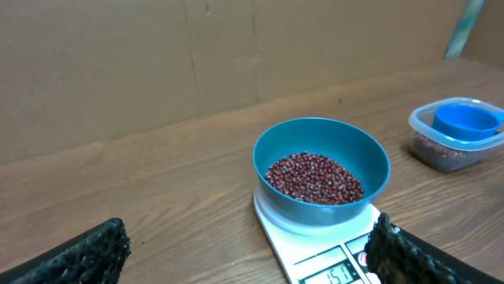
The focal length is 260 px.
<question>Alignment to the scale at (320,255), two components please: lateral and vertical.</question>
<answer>Right: 8.1 centimetres / down: 18.1 centimetres.</answer>
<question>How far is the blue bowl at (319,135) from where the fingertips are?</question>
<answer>~32.2 centimetres.</answer>
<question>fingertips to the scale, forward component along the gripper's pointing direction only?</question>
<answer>~14.3 centimetres.</answer>
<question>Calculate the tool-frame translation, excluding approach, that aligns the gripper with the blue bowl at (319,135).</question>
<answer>Right: 10.2 centimetres / down: 9.2 centimetres.</answer>
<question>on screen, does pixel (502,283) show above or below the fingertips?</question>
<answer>Below.</answer>
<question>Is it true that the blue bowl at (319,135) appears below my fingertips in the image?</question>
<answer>No.</answer>
